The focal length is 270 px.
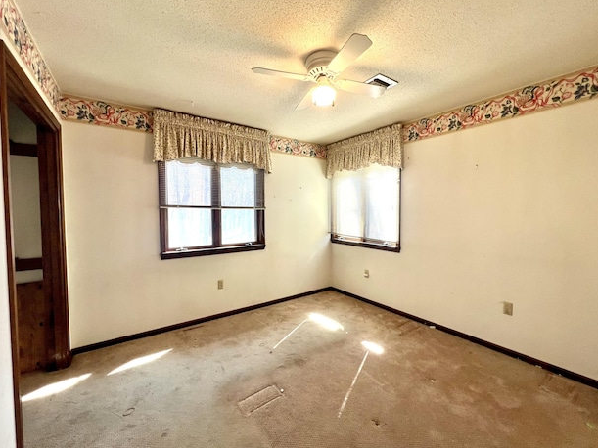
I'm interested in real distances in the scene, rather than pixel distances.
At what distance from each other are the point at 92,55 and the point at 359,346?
10.5 feet

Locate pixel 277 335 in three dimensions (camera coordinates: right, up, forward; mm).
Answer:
(-233, -1201, 2923)

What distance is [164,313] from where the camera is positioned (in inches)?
118

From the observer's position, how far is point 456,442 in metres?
1.57

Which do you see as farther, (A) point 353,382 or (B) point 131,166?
(B) point 131,166

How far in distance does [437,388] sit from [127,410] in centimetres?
221

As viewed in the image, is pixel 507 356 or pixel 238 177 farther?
pixel 238 177

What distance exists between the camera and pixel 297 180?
3971 millimetres

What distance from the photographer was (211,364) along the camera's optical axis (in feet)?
7.77

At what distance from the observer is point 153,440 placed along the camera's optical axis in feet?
5.23

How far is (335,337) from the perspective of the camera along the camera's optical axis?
9.37 ft

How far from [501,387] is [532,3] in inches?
97.6

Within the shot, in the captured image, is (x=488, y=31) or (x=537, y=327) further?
(x=537, y=327)

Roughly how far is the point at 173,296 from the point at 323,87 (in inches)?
105

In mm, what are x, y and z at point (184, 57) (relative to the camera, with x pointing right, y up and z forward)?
(-784, 1143, 1826)

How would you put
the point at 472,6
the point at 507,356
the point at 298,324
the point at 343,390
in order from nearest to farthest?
1. the point at 472,6
2. the point at 343,390
3. the point at 507,356
4. the point at 298,324

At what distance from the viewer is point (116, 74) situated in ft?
6.78

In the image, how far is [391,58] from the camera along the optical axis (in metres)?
1.84

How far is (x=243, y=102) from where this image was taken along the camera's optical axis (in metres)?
2.60

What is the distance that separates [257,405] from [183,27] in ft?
8.00

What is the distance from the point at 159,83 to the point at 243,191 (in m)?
1.55

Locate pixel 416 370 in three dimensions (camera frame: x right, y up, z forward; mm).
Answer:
(989, -1230, 2272)

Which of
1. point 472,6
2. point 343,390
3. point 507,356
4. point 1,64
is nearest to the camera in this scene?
point 1,64
